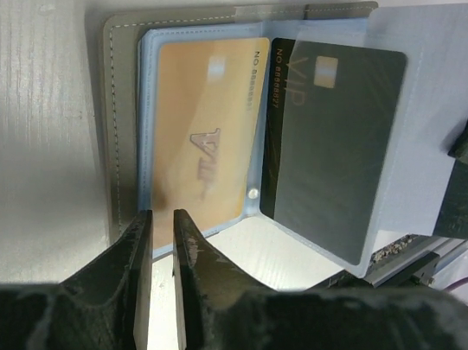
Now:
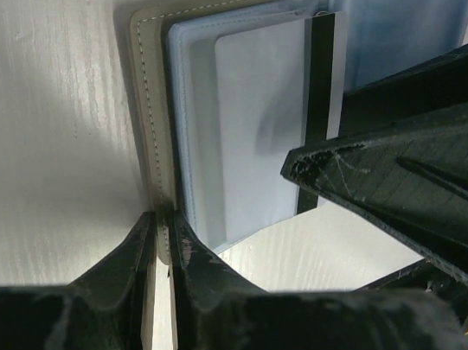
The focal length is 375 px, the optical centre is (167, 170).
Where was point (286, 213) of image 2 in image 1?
[255, 209]
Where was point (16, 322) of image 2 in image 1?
on the gripper
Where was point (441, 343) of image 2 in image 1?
on the gripper
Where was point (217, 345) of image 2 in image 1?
on the gripper
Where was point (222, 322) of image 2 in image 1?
on the gripper
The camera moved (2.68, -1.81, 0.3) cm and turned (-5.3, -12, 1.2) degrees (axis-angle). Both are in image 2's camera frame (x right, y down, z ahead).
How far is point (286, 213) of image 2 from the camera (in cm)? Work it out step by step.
Same point in image 1: (255, 209)
Lens distortion: small
With the camera's turn undone = (255, 209) rotated by (5.3, 12, -1.2) degrees = (343, 173)
Parallax in x = 343 - 286 = 57 px
Pixels from centre = 343 - 167 = 176 px
Depth = (focal length × move right - pixels from centre × move ahead) / parallax = (375 × 2.68 - 176 × 0.3) / 57 = (1005 - 52.8) / 57 = 952.2 / 57 = 16.7 cm
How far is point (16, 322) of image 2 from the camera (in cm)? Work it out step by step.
Same point in image 1: it moves with the camera, so can't triangulate
Depth ≈ 3.2 cm
